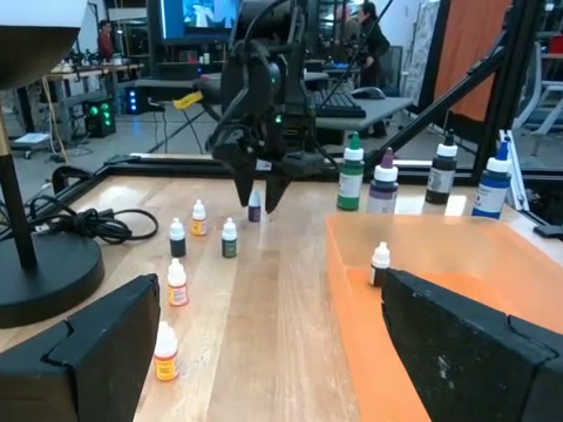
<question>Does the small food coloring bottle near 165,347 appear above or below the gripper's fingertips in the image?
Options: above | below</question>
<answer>below</answer>
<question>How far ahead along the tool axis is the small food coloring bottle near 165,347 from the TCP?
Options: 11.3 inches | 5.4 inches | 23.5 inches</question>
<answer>5.4 inches</answer>
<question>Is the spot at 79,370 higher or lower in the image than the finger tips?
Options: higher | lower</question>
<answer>lower</answer>
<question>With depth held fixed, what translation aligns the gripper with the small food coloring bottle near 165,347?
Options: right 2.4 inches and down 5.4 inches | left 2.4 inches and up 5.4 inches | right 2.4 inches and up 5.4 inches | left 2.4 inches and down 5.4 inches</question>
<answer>left 2.4 inches and down 5.4 inches</answer>
